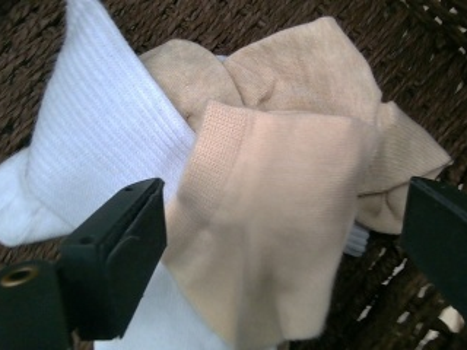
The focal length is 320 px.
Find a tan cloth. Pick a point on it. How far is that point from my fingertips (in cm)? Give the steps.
Where the fingertips would meet: pixel (281, 196), depth ≈ 11.4 cm
Tan cloth: pixel (311, 153), depth ≈ 11.1 cm
Ahead = object depth - fingertip depth = 11.1 - 11.4 = -0.3 cm
Right of the fingertips ≈ 1.1 cm
Down from the fingertips ≈ -1.5 cm
Total distance = √(ahead² + right² + down²) = √((-0.3)² + 1.1² + (-1.5)²) = 1.9 cm
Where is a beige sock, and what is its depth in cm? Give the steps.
Pixel: (261, 207)
Edge pixels: (175, 197), (341, 246)
Span in the image = √((341 - 175)² + (246 - 197)²) = 173 px
Real span ≈ 6.7 cm
Distance from the camera = focal length · real span / span in the image = 320 · 6.7 / 173 = 12.4 cm
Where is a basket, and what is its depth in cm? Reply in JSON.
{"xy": [463, 54], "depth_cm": 17.8}
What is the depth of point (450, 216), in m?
0.07
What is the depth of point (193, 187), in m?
0.12
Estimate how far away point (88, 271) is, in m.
0.06
